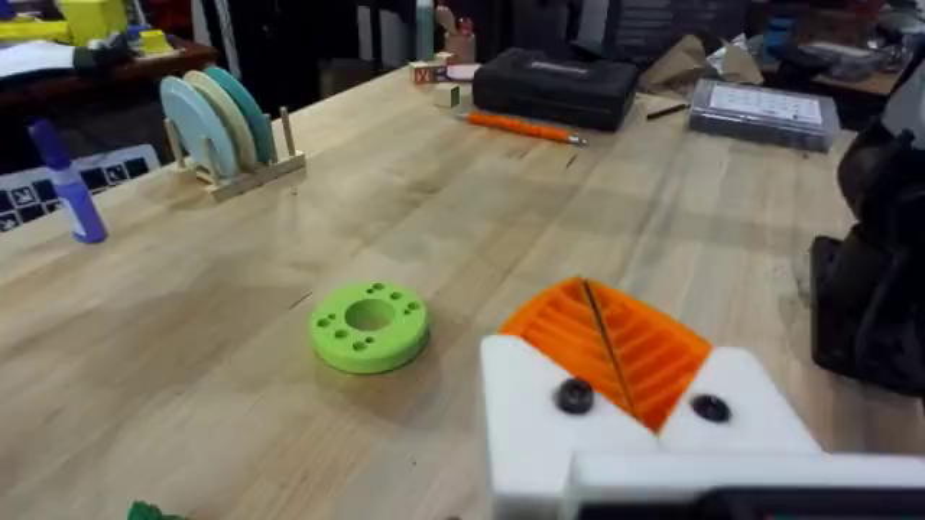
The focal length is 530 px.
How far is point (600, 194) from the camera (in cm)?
61.1
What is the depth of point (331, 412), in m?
0.35
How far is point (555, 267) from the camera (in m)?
0.49
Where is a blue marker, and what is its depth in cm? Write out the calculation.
Pixel: (72, 189)
Endpoints: (40, 120), (94, 241)
Apparent size = √((94 − 40)² + (241 − 120)²) = 133 px
Physical size ≈ 11.5 cm
Distance = focal length × physical size ÷ apparent size = 530 × 11.5 ÷ 133 = 45.8 cm
